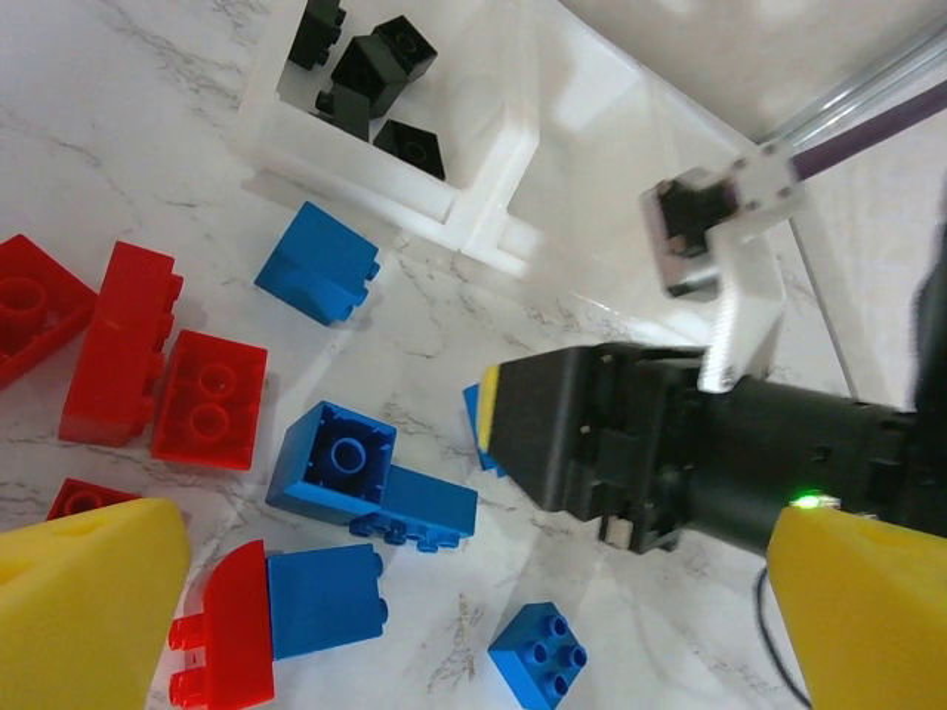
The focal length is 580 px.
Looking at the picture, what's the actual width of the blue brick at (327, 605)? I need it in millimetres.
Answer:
About 36 millimetres.
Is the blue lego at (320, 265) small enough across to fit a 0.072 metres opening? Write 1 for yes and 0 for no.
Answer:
1
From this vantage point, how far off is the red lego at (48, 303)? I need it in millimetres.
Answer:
188 millimetres, roughly.
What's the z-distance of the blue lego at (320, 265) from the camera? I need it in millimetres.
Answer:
243 millimetres from the camera.
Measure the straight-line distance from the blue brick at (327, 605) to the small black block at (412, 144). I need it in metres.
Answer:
Straight line: 0.232 metres.
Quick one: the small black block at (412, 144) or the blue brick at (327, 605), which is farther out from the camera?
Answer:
The small black block is deeper.
